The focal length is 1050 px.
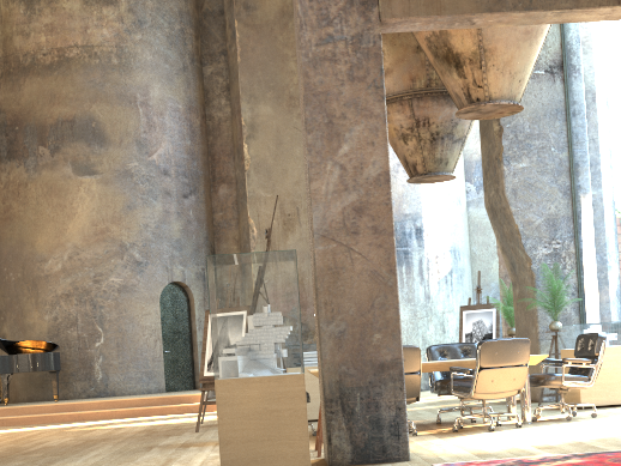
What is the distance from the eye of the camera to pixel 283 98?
1516 cm

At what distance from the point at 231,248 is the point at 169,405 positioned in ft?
18.1

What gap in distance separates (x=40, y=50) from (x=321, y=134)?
595 inches

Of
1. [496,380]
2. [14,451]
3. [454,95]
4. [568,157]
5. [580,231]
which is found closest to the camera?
[496,380]

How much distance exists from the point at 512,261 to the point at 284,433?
9.10m

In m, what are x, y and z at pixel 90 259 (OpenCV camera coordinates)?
(-4.41, 0.55, 21.26)

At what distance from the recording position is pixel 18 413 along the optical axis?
18701 millimetres

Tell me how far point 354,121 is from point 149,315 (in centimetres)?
1409

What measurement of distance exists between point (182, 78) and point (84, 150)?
279 cm

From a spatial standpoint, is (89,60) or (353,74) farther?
(89,60)

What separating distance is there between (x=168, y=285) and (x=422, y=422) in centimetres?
1097

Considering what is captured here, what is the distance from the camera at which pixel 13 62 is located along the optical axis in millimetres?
21961

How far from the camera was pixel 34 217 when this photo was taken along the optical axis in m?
21.5

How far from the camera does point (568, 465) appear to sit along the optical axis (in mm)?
6696

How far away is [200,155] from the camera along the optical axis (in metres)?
23.1

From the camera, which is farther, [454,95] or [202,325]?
[202,325]

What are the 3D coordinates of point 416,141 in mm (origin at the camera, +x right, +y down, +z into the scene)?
(1709, -1442, 17231)

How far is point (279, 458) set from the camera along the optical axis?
6818 mm

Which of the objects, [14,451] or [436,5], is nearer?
[436,5]

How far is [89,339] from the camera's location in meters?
21.1

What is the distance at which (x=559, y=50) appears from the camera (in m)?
14.8

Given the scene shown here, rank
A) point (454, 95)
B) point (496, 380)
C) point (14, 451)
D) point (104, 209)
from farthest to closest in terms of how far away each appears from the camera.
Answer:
1. point (104, 209)
2. point (454, 95)
3. point (14, 451)
4. point (496, 380)

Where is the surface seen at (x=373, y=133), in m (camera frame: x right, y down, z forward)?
(0.47, -0.73, 8.04)
